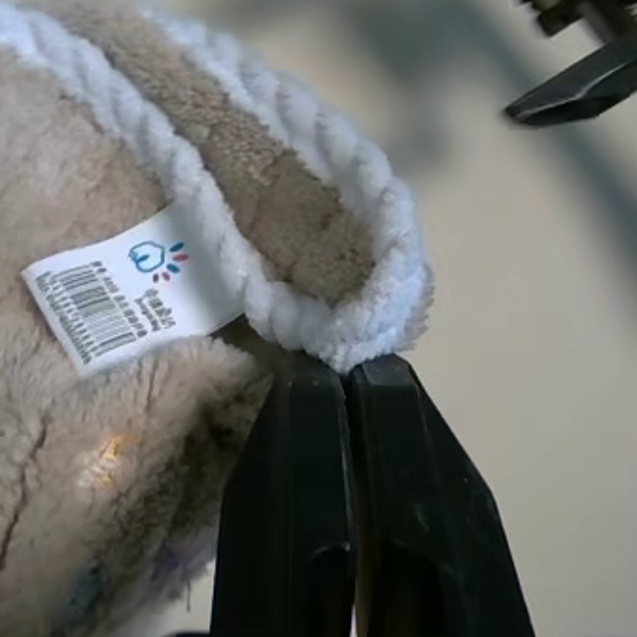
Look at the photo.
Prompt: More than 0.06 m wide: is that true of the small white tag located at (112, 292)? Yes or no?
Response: No

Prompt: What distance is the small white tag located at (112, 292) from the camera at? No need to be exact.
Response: About 13 cm

